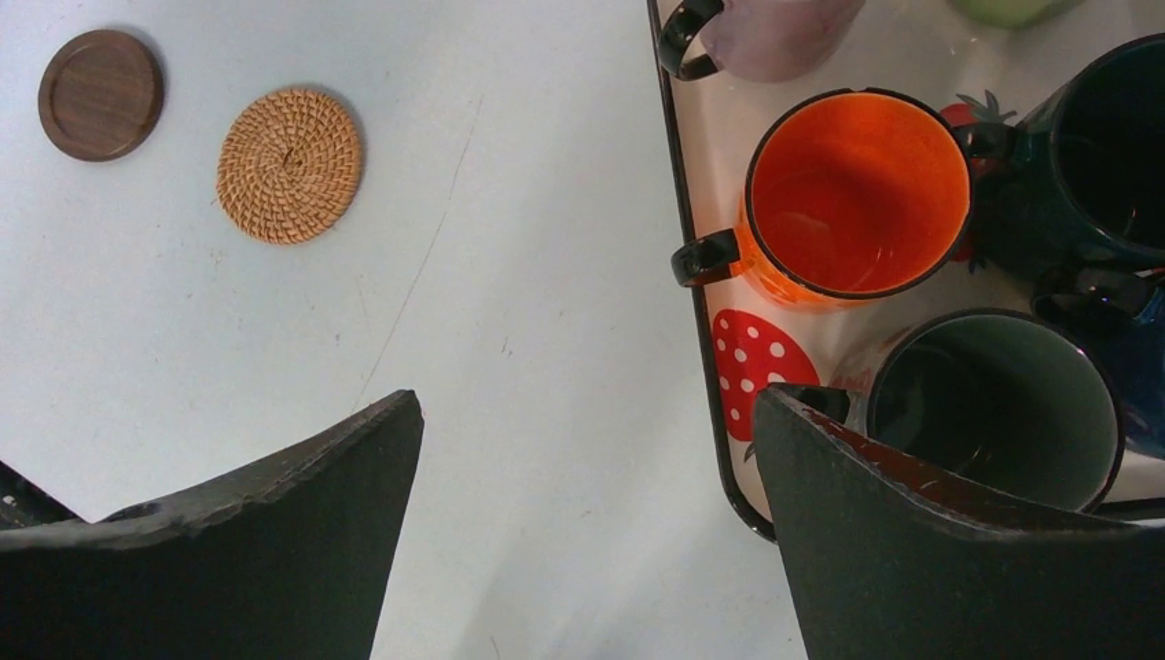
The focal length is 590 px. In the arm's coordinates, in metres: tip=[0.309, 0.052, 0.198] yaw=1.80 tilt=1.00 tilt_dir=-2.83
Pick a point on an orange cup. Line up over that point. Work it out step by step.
Orange cup: at (855, 202)
Where the gripper would land: (631, 398)
Gap right in the image ≈ 0.119 m
Gap up in the image ≈ 0.102 m
Image right, in the arm's axes = (cos(yaw), sin(yaw)) = (cos(1.80), sin(1.80)) = (-0.227, 0.974)
Image up, in the arm's axes = (-sin(yaw), cos(yaw)) = (-0.974, -0.227)
Move = gap right × image right + gap up × image up = 0.119 × (-0.227, 0.974) + 0.102 × (-0.974, -0.227) = (-0.126, 0.093) m
Goal = tip + move = (0.309, 0.052) + (-0.126, 0.093) = (0.183, 0.145) m
Distance to move = √((-0.126)² + 0.093²) = 0.157 m
Already lined up (within 0.02 m)? 0.157 ≥ 0.02, so no
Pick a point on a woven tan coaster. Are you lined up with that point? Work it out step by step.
Woven tan coaster: at (289, 161)
Where the gripper would land: (631, 398)
Gap right in the image ≈ -0.213 m
Gap up in the image ≈ 0.147 m
Image right, in the arm's axes = (cos(yaw), sin(yaw)) = (cos(1.80), sin(1.80)) = (-0.227, 0.974)
Image up, in the arm's axes = (-sin(yaw), cos(yaw)) = (-0.974, -0.227)
Move = gap right × image right + gap up × image up = -0.213 × (-0.227, 0.974) + 0.147 × (-0.974, -0.227) = (-0.095, -0.241) m
Goal = tip + move = (0.309, 0.052) + (-0.095, -0.241) = (0.214, -0.189) m
Distance to move = √((-0.095)² + (-0.241)²) = 0.259 m
Lined up (within 0.02 m)? 0.259 ≥ 0.02, so no
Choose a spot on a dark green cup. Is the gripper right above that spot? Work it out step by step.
Dark green cup: at (1069, 198)
Where the gripper would land: (631, 398)
Gap right in the image ≈ 0.175 m
Gap up in the image ≈ 0.075 m
Image right, in the arm's axes = (cos(yaw), sin(yaw)) = (cos(1.80), sin(1.80)) = (-0.227, 0.974)
Image up, in the arm's axes = (-sin(yaw), cos(yaw)) = (-0.974, -0.227)
Move = gap right × image right + gap up × image up = 0.175 × (-0.227, 0.974) + 0.075 × (-0.974, -0.227) = (-0.113, 0.153) m
Goal = tip + move = (0.309, 0.052) + (-0.113, 0.153) = (0.196, 0.205) m
Distance to move = √((-0.113)² + 0.153²) = 0.190 m
Lined up (within 0.02 m)? 0.190 ≥ 0.02, so no
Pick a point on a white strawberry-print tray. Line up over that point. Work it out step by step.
White strawberry-print tray: at (915, 51)
Where the gripper would land: (631, 398)
Gap right in the image ≈ 0.159 m
Gap up in the image ≈ 0.189 m
Image right, in the arm's axes = (cos(yaw), sin(yaw)) = (cos(1.80), sin(1.80)) = (-0.227, 0.974)
Image up, in the arm's axes = (-sin(yaw), cos(yaw)) = (-0.974, -0.227)
Move = gap right × image right + gap up × image up = 0.159 × (-0.227, 0.974) + 0.189 × (-0.974, -0.227) = (-0.220, 0.112) m
Goal = tip + move = (0.309, 0.052) + (-0.220, 0.112) = (0.089, 0.164) m
Distance to move = √((-0.220)² + 0.112²) = 0.247 m
Already lined up (within 0.02 m)? 0.247 ≥ 0.02, so no
